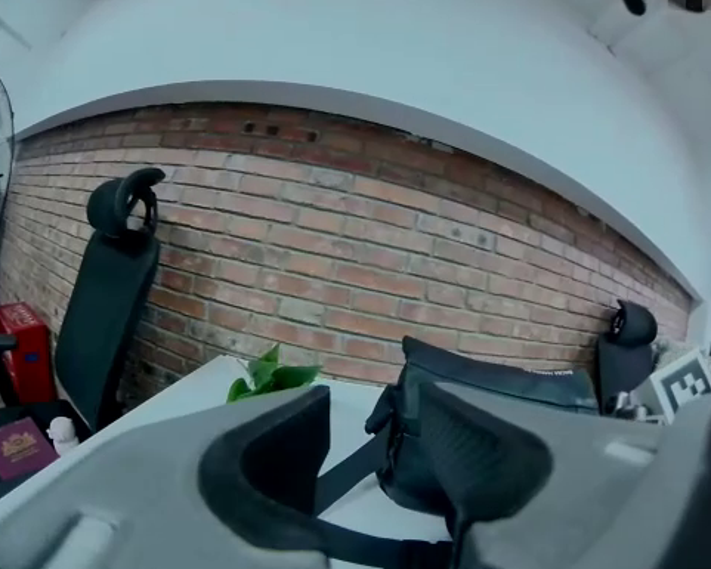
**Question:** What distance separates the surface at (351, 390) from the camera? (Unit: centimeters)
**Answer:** It's about 52.0 cm away.

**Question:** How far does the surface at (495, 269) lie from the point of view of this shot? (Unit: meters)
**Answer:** The depth is 0.558 m.

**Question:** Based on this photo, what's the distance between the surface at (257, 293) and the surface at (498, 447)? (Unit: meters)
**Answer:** Somewhere around 0.565 m.

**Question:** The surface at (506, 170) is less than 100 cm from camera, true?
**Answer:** yes

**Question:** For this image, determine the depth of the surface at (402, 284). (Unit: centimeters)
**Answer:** 55.1 cm from the camera.

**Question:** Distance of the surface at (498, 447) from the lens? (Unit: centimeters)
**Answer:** Close to 5.7 cm.

